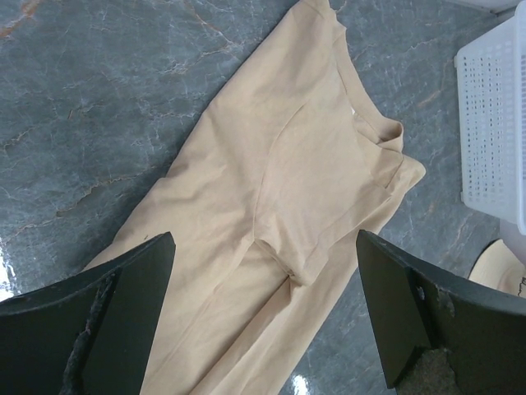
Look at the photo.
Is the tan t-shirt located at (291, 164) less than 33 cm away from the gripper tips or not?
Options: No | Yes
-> Yes
